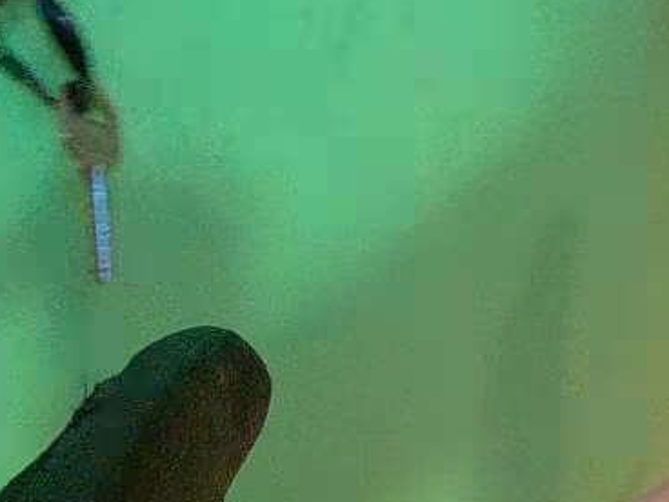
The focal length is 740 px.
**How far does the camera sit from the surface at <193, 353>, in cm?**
8.9

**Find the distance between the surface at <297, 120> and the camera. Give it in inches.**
7.0

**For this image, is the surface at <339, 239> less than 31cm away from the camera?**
yes

